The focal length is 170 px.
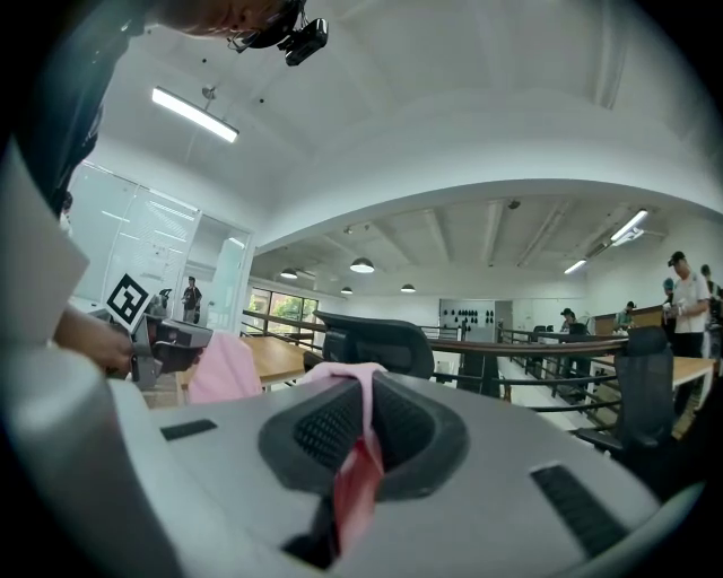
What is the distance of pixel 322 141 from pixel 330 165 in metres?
0.622

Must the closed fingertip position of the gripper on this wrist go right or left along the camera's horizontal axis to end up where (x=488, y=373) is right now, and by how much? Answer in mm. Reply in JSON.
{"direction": "right", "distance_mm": 819}

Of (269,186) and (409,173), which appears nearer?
(409,173)

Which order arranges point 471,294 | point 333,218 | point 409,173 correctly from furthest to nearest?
point 471,294, point 333,218, point 409,173

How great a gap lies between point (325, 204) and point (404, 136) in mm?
1317

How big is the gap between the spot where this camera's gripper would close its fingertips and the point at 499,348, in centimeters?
120.4

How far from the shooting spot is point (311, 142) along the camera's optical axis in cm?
234.8

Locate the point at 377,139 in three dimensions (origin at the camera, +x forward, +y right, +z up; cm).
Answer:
(188.9, 14.1, 201.8)

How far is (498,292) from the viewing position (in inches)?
221.93

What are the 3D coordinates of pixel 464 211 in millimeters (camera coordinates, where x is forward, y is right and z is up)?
(3745, 2448, 1907)

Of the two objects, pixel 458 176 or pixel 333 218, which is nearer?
pixel 458 176

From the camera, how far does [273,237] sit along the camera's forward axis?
8.497 ft

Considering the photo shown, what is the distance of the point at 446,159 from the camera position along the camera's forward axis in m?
1.287

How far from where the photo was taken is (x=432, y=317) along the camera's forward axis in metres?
6.562

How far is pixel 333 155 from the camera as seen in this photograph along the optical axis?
2.337 m

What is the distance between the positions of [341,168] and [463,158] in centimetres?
159.2

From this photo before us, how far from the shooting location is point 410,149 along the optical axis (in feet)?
5.057

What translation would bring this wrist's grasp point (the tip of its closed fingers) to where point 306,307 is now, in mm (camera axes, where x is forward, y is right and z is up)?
(7049, -2642, -834)

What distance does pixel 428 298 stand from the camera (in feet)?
22.057

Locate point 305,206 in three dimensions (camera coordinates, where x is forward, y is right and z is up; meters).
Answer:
(2.295, -0.914, 1.203)

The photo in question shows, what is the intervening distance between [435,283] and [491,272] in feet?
7.647

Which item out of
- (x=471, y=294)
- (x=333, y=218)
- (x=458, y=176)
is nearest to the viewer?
(x=458, y=176)

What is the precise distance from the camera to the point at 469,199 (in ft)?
4.202

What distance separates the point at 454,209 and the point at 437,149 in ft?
9.320

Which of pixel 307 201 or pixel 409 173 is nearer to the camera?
pixel 409 173

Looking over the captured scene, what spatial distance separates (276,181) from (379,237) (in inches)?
131.54

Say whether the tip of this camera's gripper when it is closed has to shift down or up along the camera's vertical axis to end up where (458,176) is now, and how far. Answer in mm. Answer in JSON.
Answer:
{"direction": "up", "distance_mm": 993}
